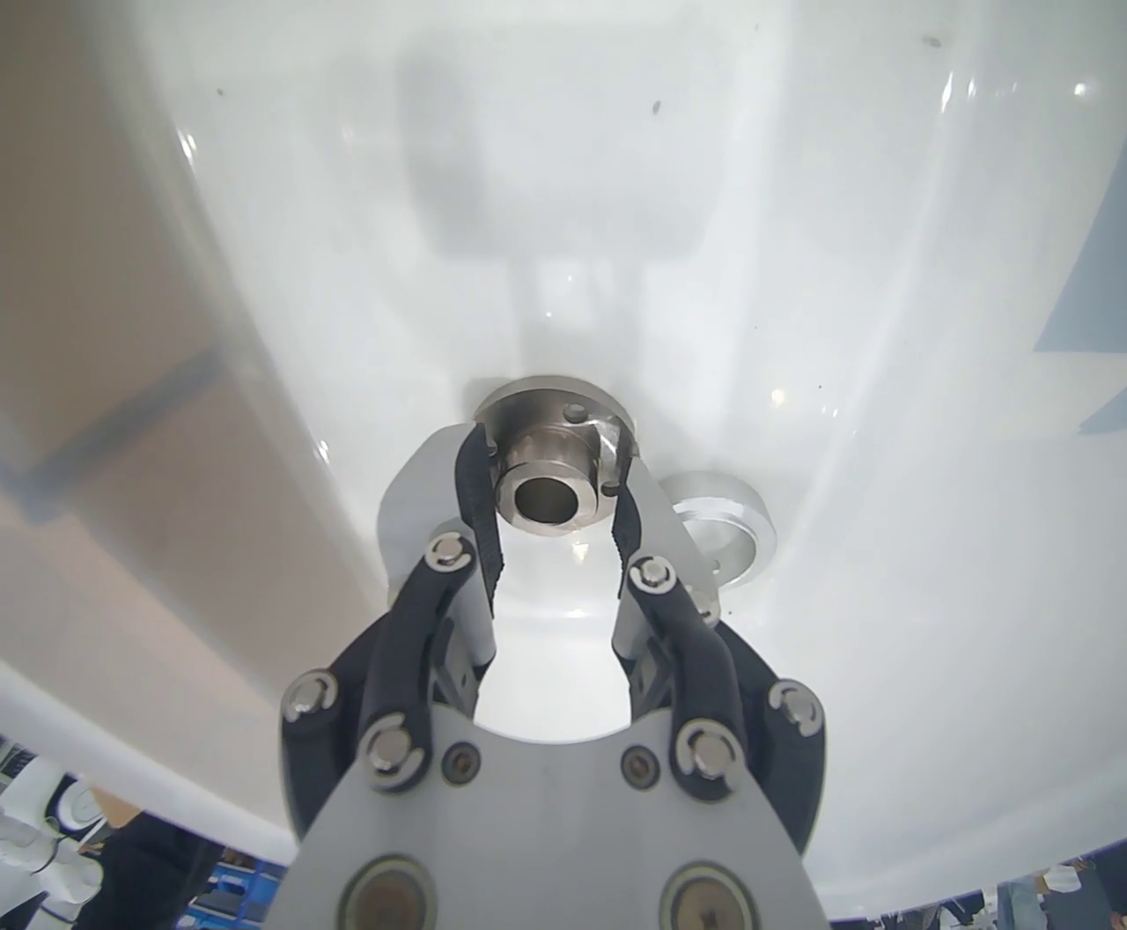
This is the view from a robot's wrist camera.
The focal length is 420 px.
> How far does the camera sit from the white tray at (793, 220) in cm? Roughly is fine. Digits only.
9
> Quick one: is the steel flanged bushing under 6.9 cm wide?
yes
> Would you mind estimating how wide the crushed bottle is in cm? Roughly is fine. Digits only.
not found
